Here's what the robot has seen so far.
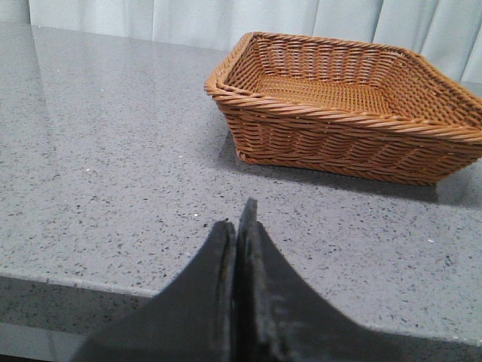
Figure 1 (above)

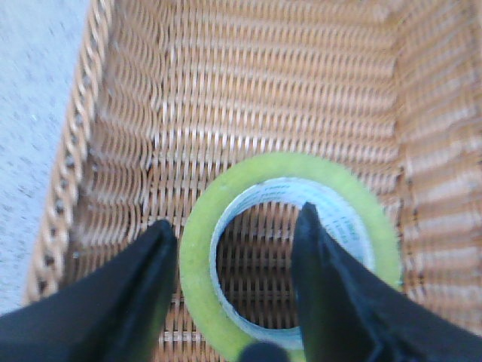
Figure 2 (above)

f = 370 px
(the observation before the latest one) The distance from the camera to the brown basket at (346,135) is 27.3 cm.
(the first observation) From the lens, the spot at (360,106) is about 46.7 cm away.
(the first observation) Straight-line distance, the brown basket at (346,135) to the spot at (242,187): 8.7 cm.
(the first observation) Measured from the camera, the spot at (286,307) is 6.9 cm away.
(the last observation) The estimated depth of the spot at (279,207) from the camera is 24.6 cm.
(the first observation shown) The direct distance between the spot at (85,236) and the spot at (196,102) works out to 26.3 cm.
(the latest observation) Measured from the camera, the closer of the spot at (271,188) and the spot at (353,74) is the spot at (271,188).
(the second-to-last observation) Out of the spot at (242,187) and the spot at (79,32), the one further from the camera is the spot at (79,32).
